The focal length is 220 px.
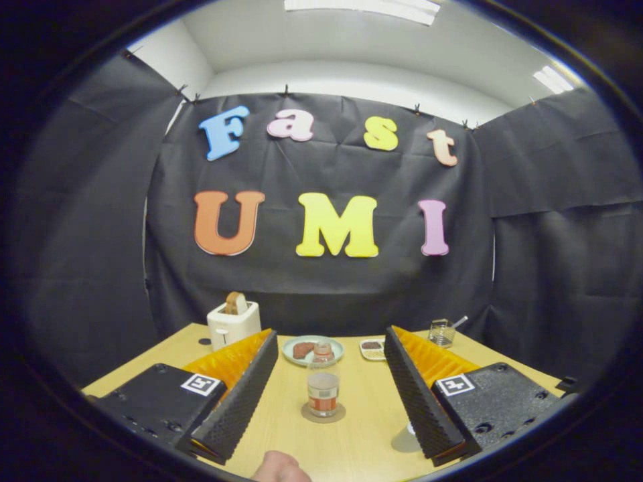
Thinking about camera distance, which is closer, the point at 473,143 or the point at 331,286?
the point at 331,286

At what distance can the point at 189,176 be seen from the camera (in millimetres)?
855

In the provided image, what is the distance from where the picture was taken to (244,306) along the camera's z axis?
0.641 metres

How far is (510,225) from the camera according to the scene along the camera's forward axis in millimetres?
896

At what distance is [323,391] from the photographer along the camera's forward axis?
0.303 metres

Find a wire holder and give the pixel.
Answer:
(443, 331)

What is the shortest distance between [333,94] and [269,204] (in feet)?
3.083

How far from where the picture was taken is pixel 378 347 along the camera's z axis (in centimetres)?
63.1

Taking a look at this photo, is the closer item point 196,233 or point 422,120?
point 196,233

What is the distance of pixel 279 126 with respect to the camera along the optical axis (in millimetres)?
954

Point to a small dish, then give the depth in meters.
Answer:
[372, 348], 0.630 meters

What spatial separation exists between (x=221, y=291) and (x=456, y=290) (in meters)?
1.107

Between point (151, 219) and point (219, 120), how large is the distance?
0.677 metres

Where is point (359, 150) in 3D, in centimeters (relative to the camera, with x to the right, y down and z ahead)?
(18.0, -51.4, 98.4)

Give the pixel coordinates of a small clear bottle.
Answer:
(322, 387)

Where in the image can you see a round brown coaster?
[338,415]

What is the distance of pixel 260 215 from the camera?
86.8cm

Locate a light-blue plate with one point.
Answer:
[335, 348]

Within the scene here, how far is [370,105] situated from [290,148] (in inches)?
25.09

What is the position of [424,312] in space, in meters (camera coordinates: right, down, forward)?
(0.487, 0.386, 0.910)

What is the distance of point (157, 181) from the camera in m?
0.780

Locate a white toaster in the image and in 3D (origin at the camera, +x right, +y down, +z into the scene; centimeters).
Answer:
(233,323), at (-24.2, 25.2, 52.3)

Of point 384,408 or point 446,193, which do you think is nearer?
point 384,408
